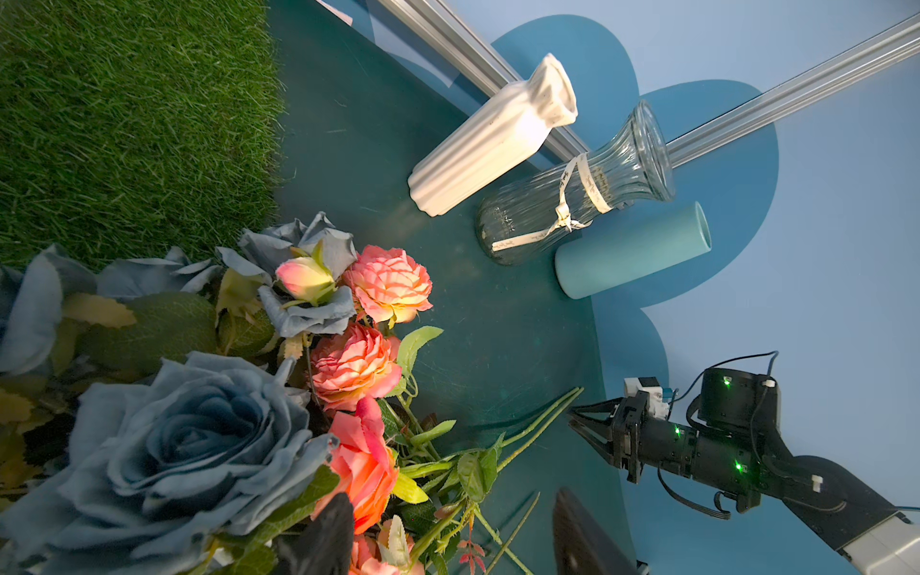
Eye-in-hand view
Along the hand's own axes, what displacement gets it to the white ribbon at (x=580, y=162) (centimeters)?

Move 13.6 centimeters right, 6.6 centimeters up and 31.4 centimeters forward.

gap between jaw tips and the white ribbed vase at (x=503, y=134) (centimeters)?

Looks like 26.7 centimeters.

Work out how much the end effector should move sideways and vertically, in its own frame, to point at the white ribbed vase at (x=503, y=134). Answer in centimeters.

Go 4.3 centimeters right and 9.0 centimeters up.

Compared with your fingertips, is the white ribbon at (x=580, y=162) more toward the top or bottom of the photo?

The white ribbon at (x=580, y=162) is nearer the top of the photo than the fingertips.

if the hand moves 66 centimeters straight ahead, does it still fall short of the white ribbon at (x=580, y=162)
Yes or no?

No.

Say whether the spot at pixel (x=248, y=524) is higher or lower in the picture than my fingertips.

The spot at pixel (x=248, y=524) is lower in the picture.

